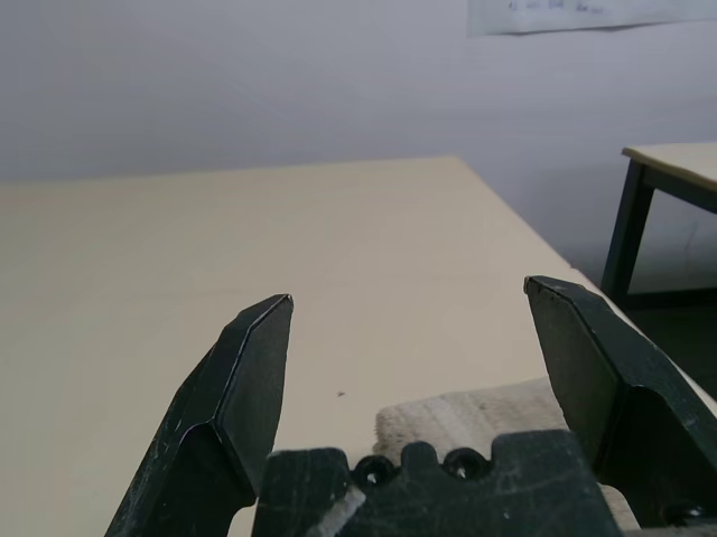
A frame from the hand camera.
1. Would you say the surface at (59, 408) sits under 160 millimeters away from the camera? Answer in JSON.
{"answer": false}
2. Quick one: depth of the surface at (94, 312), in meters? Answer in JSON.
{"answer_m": 0.422}
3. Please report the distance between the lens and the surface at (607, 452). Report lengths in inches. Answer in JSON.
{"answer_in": 3.3}
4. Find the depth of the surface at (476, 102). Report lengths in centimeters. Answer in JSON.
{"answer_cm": 106.7}
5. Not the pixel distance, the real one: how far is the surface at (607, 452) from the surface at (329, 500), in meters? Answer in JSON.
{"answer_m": 0.056}
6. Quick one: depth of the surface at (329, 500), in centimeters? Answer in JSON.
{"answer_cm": 6.3}
